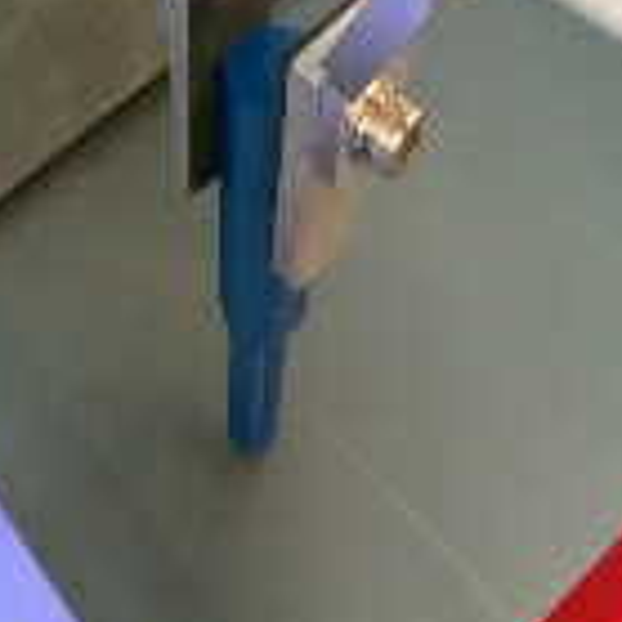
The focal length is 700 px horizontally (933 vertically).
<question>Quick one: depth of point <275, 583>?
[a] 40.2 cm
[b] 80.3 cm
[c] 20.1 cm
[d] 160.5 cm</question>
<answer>c</answer>
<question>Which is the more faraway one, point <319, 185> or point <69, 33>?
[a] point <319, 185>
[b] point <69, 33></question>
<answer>b</answer>
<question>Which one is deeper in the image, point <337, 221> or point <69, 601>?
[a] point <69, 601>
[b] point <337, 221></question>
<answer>a</answer>
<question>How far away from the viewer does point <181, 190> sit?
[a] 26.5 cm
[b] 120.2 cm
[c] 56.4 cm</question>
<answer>a</answer>
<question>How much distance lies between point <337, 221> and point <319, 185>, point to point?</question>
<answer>1.4 cm.</answer>
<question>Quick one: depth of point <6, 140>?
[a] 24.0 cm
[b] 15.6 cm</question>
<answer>a</answer>
